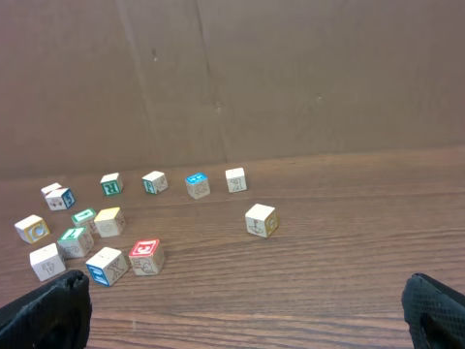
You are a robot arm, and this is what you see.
Euclidean distance, fingertips → the letter cube located at column 107, row 265? Answer in a sentence. -> From the fingertips, the distance to the letter cube located at column 107, row 265 comes to 0.322 m.
